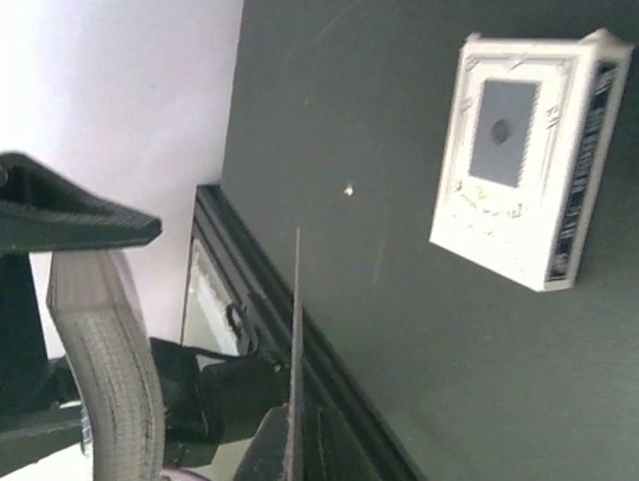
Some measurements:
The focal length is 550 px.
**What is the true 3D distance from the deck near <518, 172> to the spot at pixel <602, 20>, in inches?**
I'd say 2.4 in.

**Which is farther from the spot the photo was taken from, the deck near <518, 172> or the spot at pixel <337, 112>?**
The spot at pixel <337, 112>, I'd say.

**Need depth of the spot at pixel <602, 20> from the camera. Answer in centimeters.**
I'd estimate 20.0 cm.

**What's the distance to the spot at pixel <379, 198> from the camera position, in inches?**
13.0 in or so.

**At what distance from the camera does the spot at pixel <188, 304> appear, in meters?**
Close to 0.729 m.

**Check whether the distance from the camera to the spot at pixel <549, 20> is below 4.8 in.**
No.

